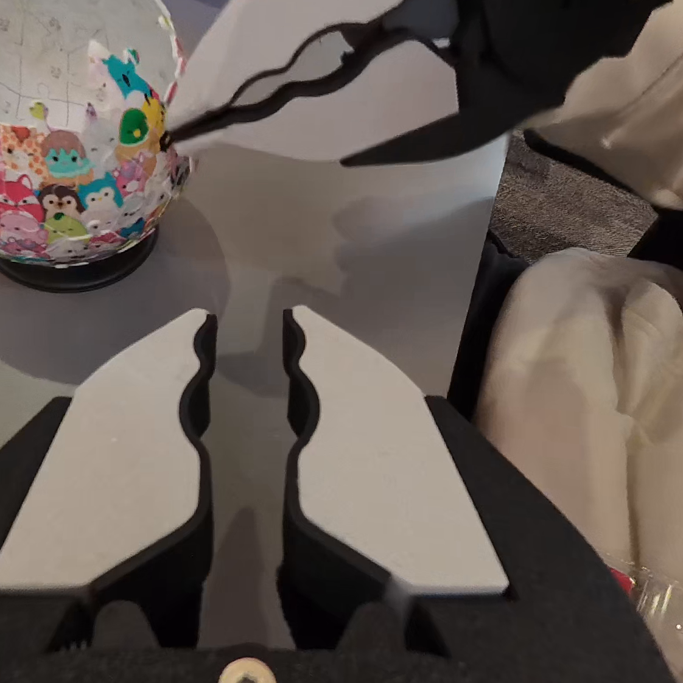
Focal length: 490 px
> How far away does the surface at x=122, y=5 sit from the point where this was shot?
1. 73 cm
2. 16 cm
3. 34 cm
2
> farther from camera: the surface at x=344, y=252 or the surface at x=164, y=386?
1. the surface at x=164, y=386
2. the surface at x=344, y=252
2
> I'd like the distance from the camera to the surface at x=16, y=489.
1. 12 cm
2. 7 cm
2
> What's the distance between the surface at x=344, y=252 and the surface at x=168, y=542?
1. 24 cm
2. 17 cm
1
